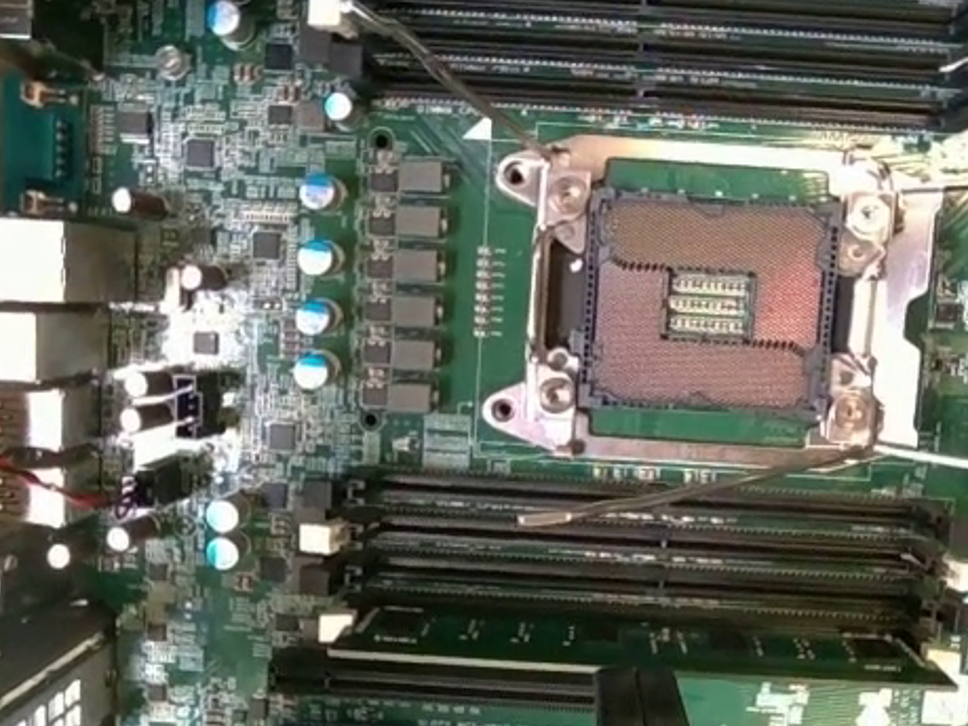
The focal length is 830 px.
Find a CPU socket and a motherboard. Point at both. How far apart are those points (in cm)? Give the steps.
CPU socket: pixel (682, 307), depth ≈ 19.9 cm
Motherboard: pixel (844, 207), depth ≈ 19.4 cm
Difference in the image plane ≈ 4.4 cm
Depth difference = 19.9 - 19.4 = 0.5 cm
Total distance = sqrt(difference in the image plane^2 + depth difference^2) = sqrt(4.4^2 + 0.5^2) = 4.4 cm
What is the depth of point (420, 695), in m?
0.201
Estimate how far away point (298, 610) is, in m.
0.208
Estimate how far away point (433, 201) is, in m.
0.197
